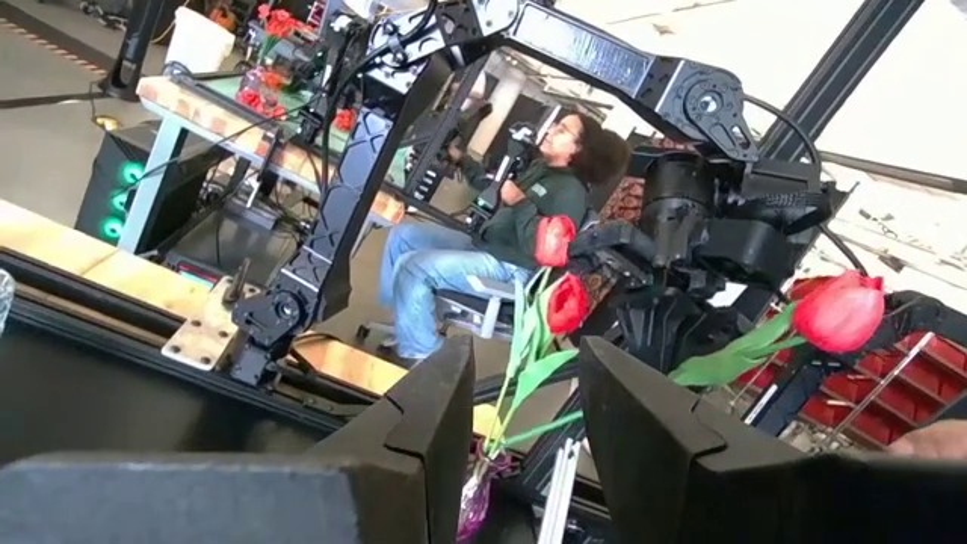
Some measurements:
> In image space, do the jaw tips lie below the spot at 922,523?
No.
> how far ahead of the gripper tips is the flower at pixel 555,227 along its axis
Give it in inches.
10.8 inches.
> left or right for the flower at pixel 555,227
Right.
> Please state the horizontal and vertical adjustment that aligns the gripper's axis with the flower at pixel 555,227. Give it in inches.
1.6 inches right, then 1.5 inches down.
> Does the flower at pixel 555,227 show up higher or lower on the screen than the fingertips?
Higher.
